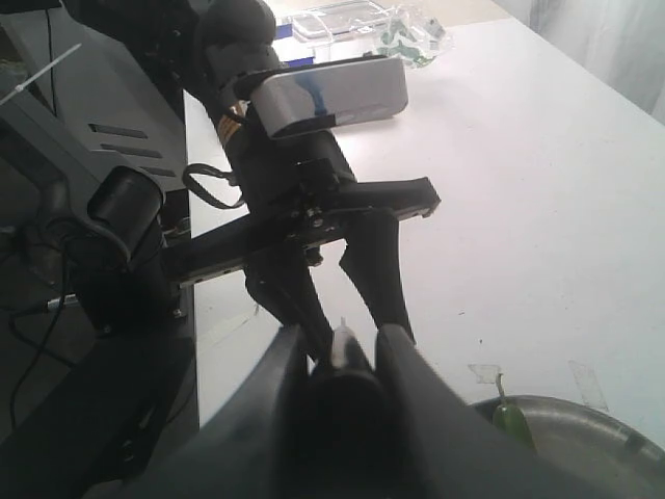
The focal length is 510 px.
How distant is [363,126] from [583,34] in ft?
2.01

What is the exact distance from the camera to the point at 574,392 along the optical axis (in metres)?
0.51

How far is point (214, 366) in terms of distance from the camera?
0.53m

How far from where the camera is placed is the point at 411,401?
8.1 cm

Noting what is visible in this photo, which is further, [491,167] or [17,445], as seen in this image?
[491,167]

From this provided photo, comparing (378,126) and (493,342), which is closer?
(493,342)

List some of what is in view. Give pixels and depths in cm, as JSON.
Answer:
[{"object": "vegetable", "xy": [508, 421], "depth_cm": 41.9}, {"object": "knife", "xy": [341, 385], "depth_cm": 8.7}]

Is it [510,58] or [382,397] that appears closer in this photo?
[382,397]

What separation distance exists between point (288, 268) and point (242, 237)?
0.096 ft

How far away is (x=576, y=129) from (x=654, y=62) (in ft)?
0.82

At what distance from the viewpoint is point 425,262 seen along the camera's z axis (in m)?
0.64

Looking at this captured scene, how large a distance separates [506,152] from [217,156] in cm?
46.6

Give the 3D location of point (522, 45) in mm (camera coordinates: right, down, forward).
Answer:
(429, -408, 1162)

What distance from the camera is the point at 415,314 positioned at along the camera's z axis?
0.58m

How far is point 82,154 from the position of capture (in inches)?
19.95

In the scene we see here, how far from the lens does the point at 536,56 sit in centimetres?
111.8

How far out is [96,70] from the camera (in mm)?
1492

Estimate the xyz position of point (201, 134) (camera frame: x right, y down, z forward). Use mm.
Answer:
(-221, -157, 871)
